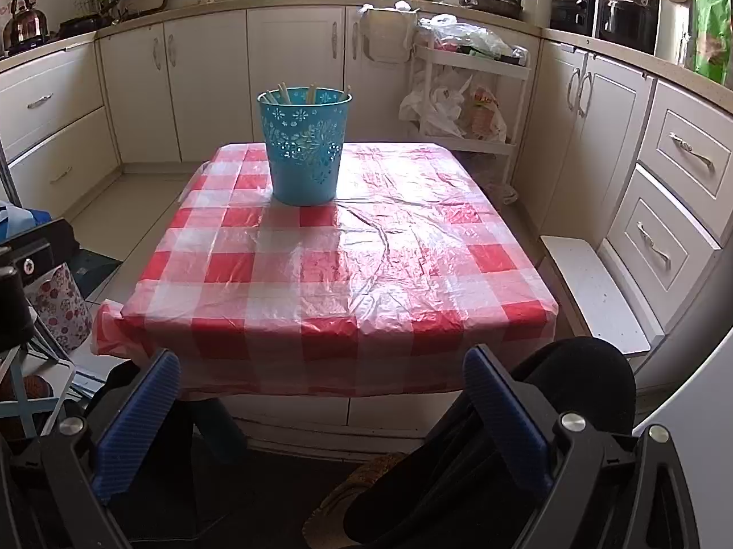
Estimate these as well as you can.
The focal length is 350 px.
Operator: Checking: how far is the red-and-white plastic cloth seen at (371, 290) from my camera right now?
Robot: 383 mm.
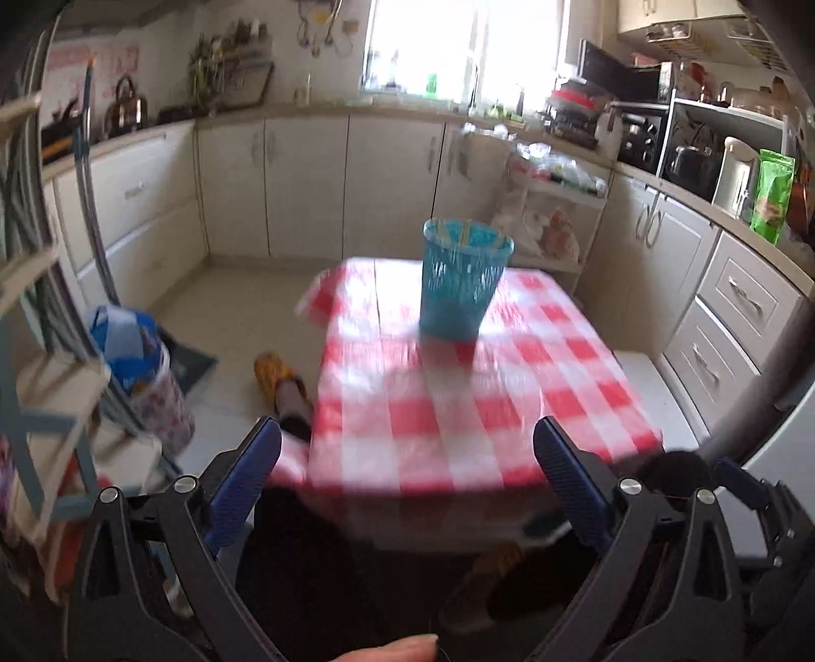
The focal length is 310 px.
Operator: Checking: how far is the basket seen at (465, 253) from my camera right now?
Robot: 395 mm.
